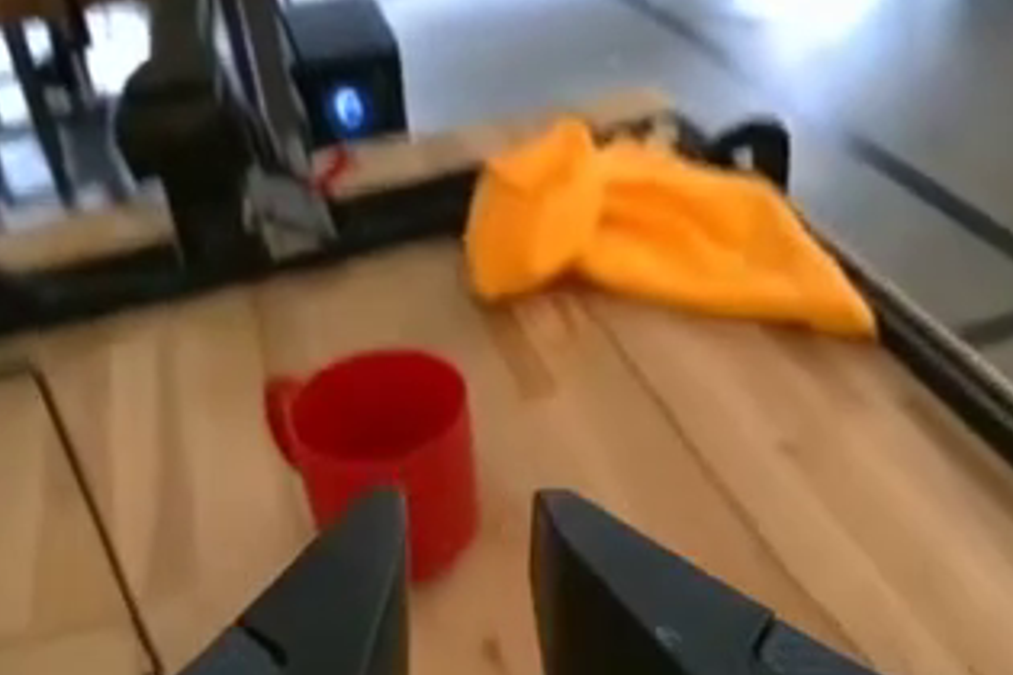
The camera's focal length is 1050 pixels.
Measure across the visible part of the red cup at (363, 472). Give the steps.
True size ~ 7.8 cm
Endpoints: (304, 484), (471, 451)
Apparent size = sqrt((471 - 304)**2 + (484 - 451)**2) = 170 px
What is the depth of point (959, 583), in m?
0.470
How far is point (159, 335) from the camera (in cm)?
72.8
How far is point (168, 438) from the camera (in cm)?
63.6
